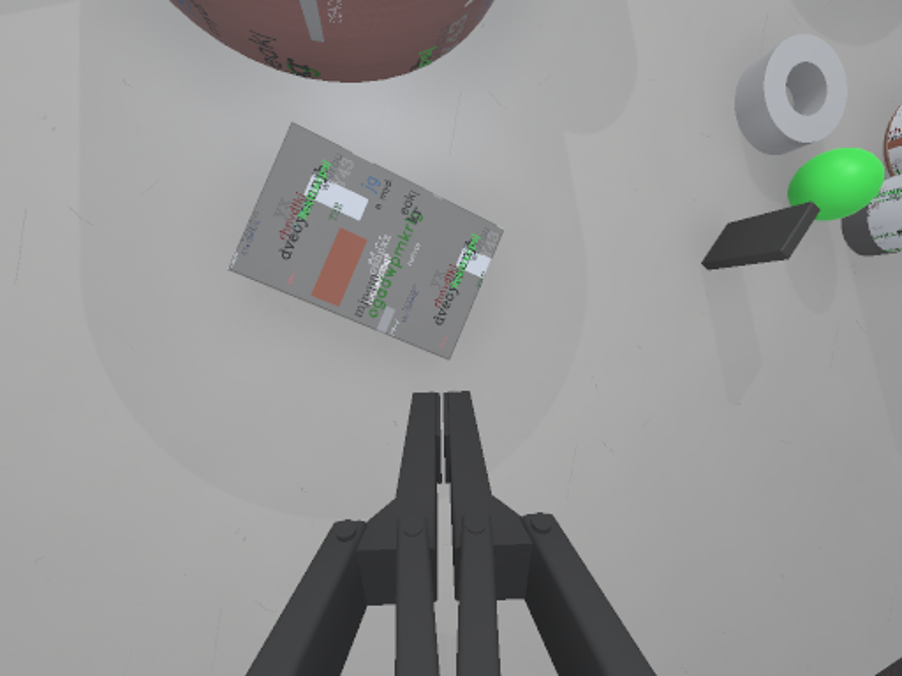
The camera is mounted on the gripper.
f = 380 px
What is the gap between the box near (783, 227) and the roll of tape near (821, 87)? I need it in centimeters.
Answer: ~5.4 centimetres.
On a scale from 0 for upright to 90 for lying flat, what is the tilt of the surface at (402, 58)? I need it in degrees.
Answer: ~3°.
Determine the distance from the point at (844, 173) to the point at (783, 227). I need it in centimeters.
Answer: ~6.2 centimetres.
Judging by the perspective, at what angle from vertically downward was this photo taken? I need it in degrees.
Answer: ~12°.
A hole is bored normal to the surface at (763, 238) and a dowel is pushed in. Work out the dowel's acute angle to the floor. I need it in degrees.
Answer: ~0°.
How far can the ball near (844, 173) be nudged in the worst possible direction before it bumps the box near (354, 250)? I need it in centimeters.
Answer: ~20.1 centimetres.
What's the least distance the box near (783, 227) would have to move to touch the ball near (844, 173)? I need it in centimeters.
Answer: ~3.5 centimetres.
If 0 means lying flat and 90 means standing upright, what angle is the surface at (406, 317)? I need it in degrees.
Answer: ~0°.
